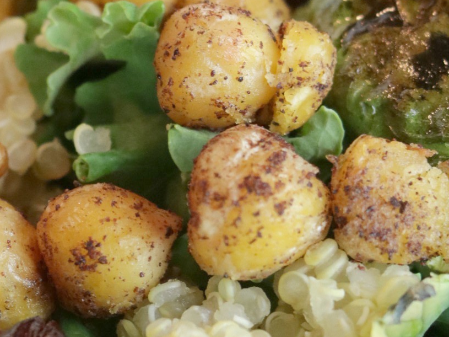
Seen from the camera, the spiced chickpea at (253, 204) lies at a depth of 8 in.
